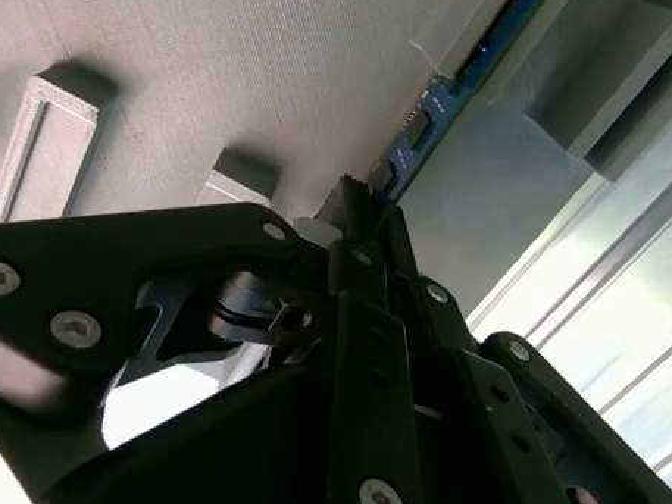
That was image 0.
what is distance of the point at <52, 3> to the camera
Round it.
The depth is 14 centimetres.
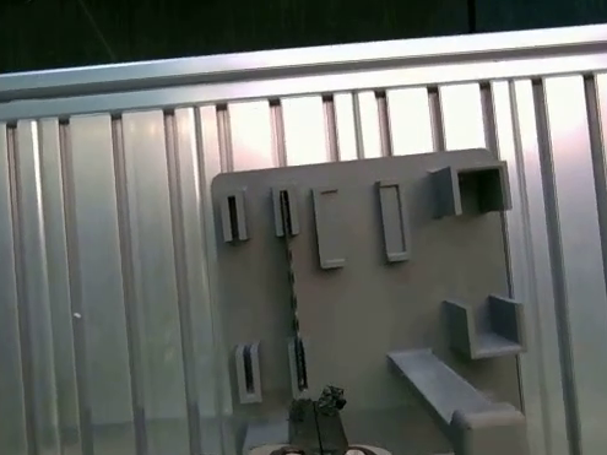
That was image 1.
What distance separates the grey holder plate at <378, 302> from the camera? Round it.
Roughly 35 centimetres.
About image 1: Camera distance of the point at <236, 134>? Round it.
The point at <236, 134> sits about 35 centimetres away.
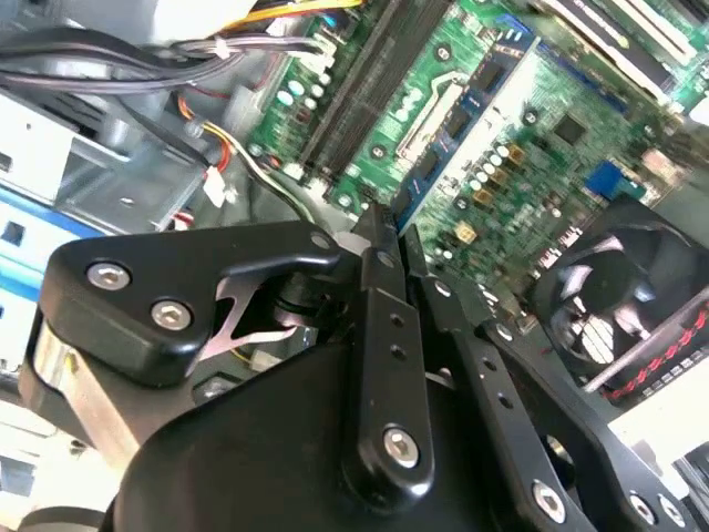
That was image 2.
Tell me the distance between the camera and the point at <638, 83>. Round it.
Around 22 centimetres.
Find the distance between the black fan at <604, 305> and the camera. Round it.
Around 25 centimetres.
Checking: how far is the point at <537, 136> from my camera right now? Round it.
30 centimetres, roughly.
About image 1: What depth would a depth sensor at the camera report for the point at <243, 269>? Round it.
The depth is 35 centimetres.
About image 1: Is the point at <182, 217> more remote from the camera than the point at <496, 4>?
no
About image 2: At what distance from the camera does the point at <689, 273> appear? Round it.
Approximately 21 centimetres.
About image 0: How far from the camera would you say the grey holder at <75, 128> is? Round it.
About 14 centimetres from the camera.
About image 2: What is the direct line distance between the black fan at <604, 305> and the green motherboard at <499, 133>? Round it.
Estimated: 13 centimetres.
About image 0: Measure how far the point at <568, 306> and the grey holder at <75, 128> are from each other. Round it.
I get 15 centimetres.
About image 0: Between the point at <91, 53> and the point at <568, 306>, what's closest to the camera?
That would be the point at <91, 53>.
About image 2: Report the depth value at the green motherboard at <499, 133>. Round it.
Depth: 30 centimetres.
